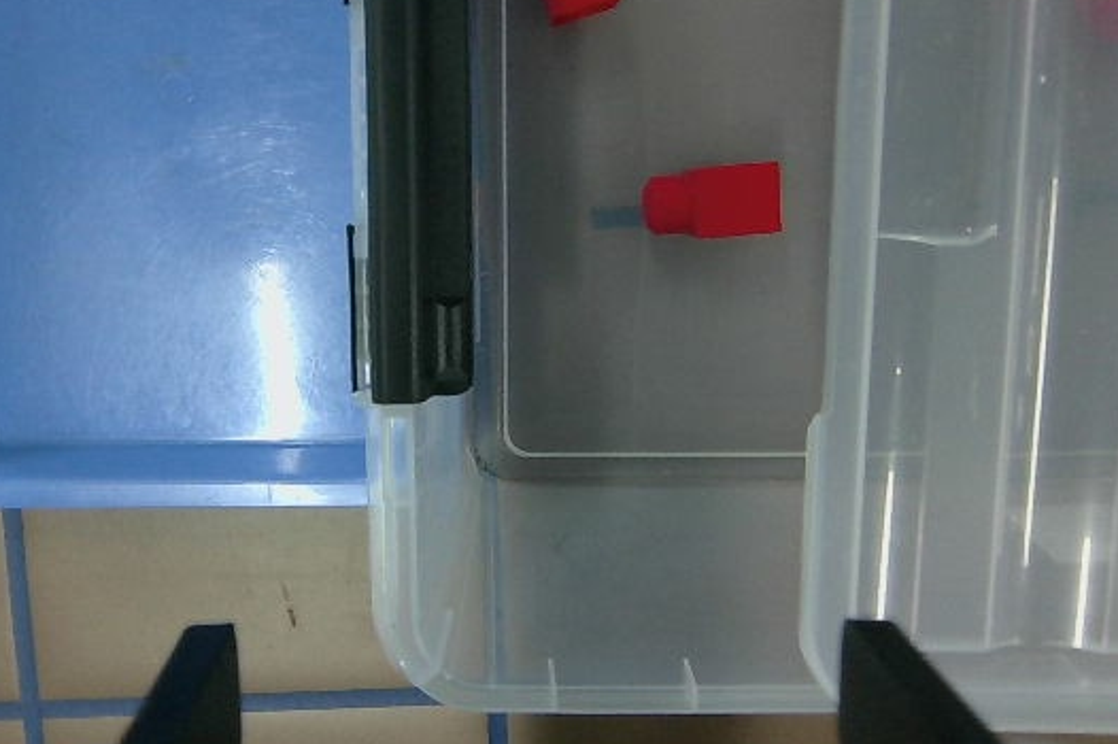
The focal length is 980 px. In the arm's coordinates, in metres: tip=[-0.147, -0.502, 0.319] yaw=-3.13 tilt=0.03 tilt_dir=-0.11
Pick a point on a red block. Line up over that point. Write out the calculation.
Red block: at (725, 200)
Going straight down, the gripper lands at: (511, 329)
Gap right in the picture ≈ 0.094 m
Gap up in the picture ≈ 0.062 m
Picture right, in the arm's axes = (cos(yaw), sin(yaw)) = (cos(-3.13), sin(-3.13)) = (-1.000, -0.012)
Picture up, in the arm's axes = (-sin(yaw), cos(yaw)) = (0.012, -1.000)
Move = gap right · picture right + gap up · picture up = 0.094 · (-1.000, -0.012) + 0.062 · (0.012, -1.000) = (-0.093, -0.063) m
New position = tip + move = (-0.147, -0.502) + (-0.093, -0.063) = (-0.240, -0.565) m
Length of the move = √((-0.093)² + (-0.063)²) = 0.112 m
Lined up to begin with (within 0.02 m)? 0.112 ≥ 0.02, so no
